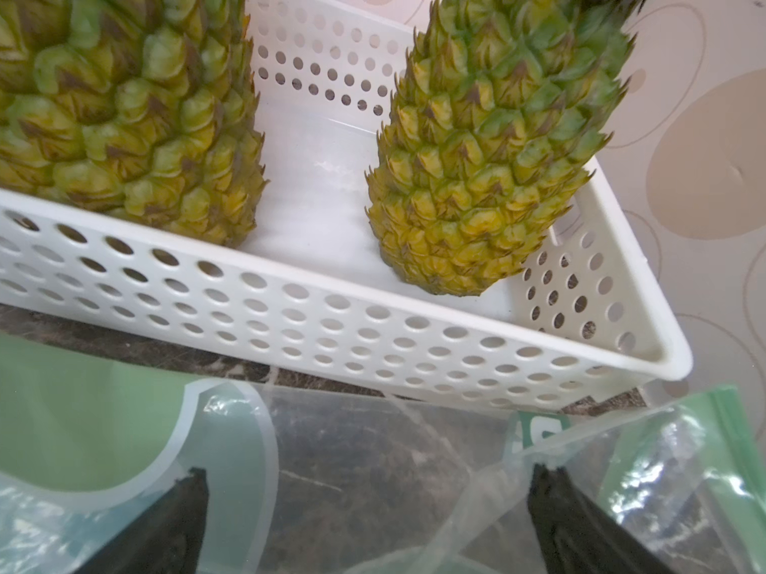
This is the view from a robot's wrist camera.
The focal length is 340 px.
L/R of the white perforated plastic basket at column 254, row 313 w.r.t. gripper = left
the white perforated plastic basket at column 254, row 313 axial distance ahead of gripper = 0.052 m
Vertical direction from the tool axis to the white perforated plastic basket at column 254, row 313 in wrist view = up
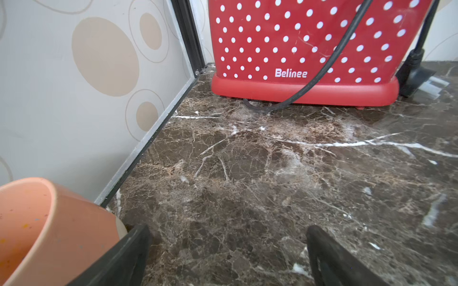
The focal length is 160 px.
L/R of the red white-dotted toaster at column 297, row 49 w.r.t. gripper = right
the red white-dotted toaster at column 297, row 49 axial distance ahead of gripper = 0.173 m
Vertical direction from the tool axis to the red white-dotted toaster at column 297, row 49 in wrist view = up
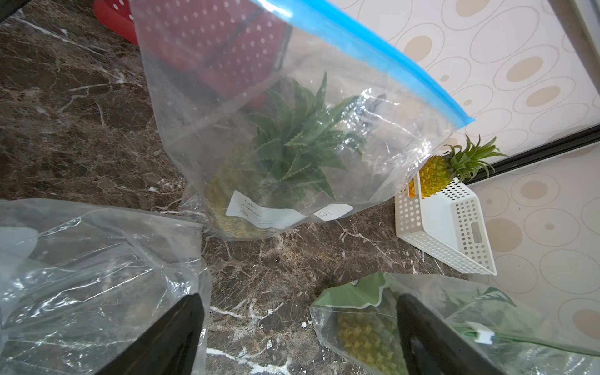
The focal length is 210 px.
the larger blue-zipped bag at column 292, row 130 axial distance ahead of gripper = 0.068 m
Vertical direction from the tool axis to the larger blue-zipped bag at column 292, row 130 in wrist view = up
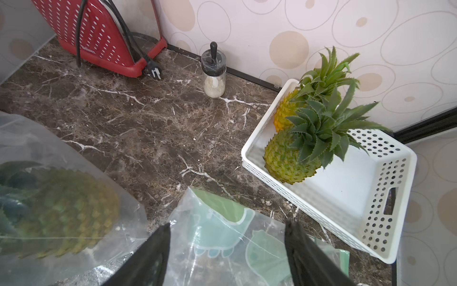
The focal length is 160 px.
the white basket at column 370, row 223 axial distance ahead of gripper = 0.191 m
